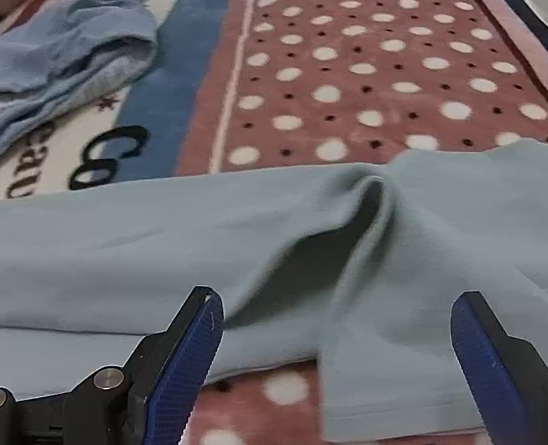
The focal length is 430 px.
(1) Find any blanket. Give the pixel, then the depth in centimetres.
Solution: (385, 49), 32.5 centimetres
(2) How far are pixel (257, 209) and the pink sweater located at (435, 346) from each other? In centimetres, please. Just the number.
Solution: not found
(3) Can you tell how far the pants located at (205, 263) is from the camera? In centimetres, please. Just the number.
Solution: 21.4
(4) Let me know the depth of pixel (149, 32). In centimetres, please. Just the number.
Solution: 36.5
